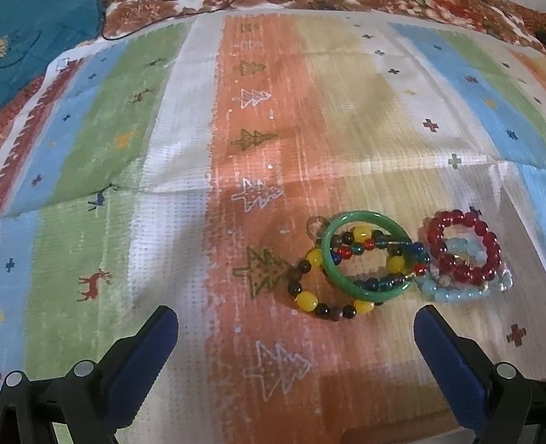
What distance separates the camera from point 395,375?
161 millimetres

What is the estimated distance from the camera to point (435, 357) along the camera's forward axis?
0.083m

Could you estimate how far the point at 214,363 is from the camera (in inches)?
6.53

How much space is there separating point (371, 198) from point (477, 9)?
77.5 cm

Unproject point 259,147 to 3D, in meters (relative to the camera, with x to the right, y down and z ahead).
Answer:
(-0.013, -0.069, 0.263)

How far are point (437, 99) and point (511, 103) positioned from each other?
172 mm

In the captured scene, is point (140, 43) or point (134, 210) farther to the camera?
point (140, 43)

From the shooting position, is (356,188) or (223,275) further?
(356,188)

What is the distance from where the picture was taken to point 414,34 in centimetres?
41.6

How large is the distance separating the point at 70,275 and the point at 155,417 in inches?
5.33

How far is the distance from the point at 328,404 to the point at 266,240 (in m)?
0.123

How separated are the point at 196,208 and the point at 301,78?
20.8cm

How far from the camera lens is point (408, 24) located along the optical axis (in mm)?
449

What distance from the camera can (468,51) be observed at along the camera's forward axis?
400 mm

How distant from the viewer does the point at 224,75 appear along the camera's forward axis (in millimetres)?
328

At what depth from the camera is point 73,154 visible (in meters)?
0.277

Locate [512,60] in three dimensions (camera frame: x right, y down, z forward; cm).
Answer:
(52.3, -37.0, 41.0)

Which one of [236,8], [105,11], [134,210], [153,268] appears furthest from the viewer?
[105,11]

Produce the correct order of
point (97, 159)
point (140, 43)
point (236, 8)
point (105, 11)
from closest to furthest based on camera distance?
point (97, 159), point (140, 43), point (236, 8), point (105, 11)

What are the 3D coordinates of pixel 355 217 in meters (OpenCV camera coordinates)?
(0.063, -0.004, 0.217)

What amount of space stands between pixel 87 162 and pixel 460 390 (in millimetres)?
348

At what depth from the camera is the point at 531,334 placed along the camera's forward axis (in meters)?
0.154

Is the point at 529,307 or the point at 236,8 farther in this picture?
the point at 236,8
